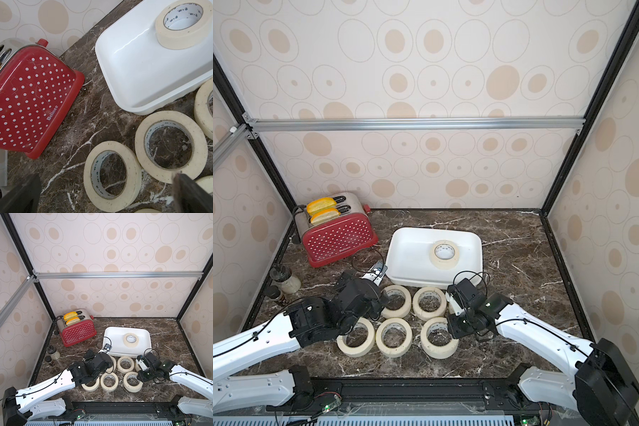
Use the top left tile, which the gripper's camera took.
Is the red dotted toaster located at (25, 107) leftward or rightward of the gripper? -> left
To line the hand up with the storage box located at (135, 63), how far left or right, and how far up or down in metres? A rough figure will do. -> 0.08 m right and 0.00 m up, then it's aligned.
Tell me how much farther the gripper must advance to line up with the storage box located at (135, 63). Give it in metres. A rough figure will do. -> Something like 0.32 m.
